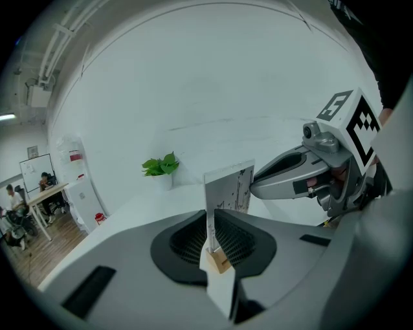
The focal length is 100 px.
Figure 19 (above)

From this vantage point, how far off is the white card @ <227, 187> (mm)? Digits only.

126

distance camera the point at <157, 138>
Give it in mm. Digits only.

493

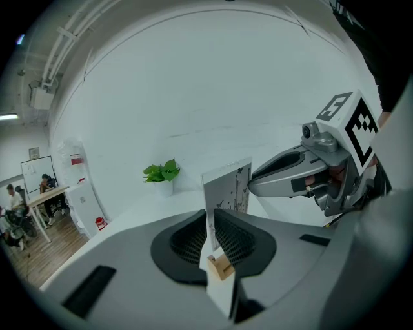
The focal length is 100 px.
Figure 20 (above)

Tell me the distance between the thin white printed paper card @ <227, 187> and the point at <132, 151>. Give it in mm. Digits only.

648

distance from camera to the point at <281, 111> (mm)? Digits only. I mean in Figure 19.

400

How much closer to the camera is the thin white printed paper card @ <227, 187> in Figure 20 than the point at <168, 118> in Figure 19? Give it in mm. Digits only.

335

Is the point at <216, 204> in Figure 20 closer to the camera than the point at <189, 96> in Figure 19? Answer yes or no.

yes

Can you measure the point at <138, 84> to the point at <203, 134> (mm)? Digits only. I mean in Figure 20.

551

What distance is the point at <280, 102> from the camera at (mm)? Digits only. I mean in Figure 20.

402

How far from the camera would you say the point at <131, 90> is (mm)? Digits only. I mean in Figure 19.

431

